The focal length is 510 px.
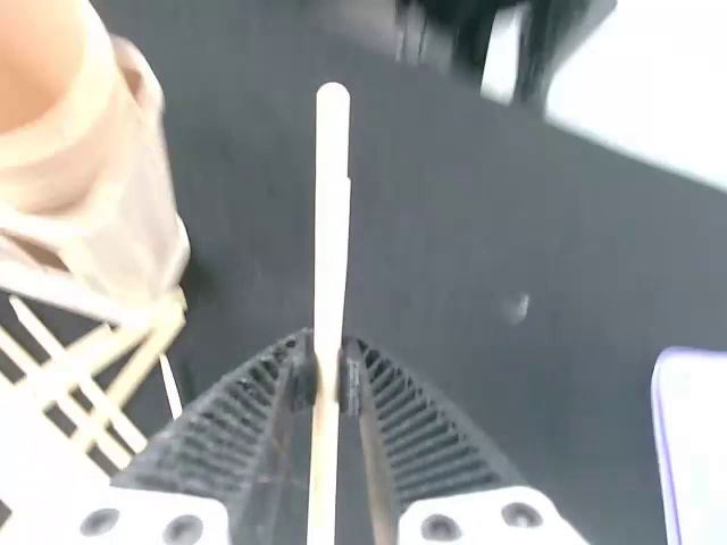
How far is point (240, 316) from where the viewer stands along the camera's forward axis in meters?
0.337

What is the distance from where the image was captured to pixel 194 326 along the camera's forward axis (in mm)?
329

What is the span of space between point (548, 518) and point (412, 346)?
283mm

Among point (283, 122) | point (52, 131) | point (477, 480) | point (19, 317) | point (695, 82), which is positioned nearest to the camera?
point (477, 480)

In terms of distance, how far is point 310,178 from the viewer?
37.4 cm

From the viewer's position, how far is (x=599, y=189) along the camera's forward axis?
0.428 metres

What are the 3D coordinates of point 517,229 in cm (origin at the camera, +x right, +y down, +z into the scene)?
(12.4, -2.7, 40.0)

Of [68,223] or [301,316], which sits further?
[301,316]

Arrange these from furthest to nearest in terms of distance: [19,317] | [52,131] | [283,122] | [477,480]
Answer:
[283,122] > [19,317] > [52,131] > [477,480]

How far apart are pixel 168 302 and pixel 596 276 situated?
0.316 meters

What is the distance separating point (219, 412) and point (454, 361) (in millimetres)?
281

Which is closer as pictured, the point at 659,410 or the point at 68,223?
the point at 68,223

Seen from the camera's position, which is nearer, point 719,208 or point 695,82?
point 719,208

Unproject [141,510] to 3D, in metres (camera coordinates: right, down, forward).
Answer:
(-0.031, 0.035, 0.074)

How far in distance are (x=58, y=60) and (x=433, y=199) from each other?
26.2 cm

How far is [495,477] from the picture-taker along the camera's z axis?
0.086 m

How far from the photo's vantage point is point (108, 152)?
0.192 meters

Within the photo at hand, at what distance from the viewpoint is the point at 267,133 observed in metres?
0.376

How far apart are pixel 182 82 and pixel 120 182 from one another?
200 mm

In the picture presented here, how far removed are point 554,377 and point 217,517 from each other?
1.128 feet

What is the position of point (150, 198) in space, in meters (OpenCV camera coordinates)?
(-0.095, -0.031, 0.239)

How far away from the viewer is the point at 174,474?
8.4cm

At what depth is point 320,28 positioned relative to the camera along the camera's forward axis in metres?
0.412
